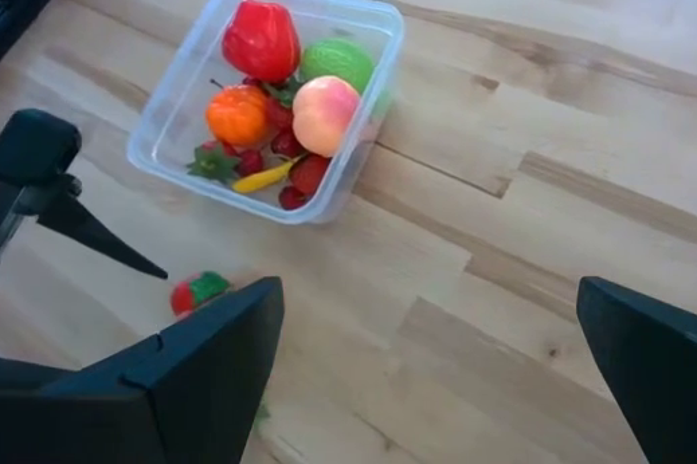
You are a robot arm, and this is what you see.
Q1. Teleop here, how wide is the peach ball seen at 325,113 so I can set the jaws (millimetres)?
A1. Around 42 mm

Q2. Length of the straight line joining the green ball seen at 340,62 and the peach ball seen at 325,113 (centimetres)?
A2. Around 5.9 cm

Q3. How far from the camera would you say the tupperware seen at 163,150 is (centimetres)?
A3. Around 33.2 cm

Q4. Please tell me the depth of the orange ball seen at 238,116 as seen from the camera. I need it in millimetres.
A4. Around 334 mm

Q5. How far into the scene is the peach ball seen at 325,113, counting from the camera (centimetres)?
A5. Around 28.7 cm

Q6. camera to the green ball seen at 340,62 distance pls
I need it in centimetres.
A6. Around 32.2 cm

